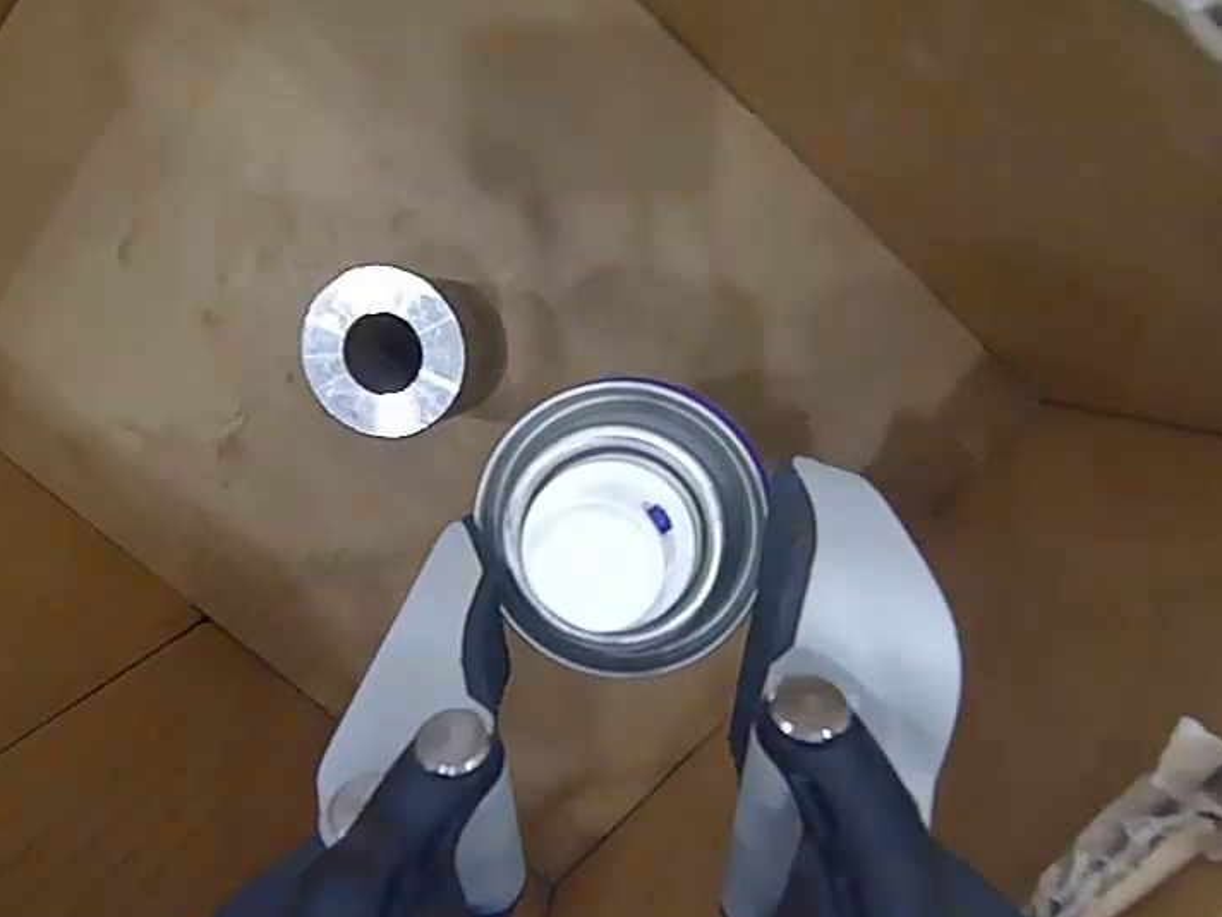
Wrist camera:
The can at 623,502 is approximately 39mm in width.
The distance between the camera and the can at 623,502 comes out to 106mm.
Looking through the camera, the metal cylinder at 402,351 is about 206mm away.
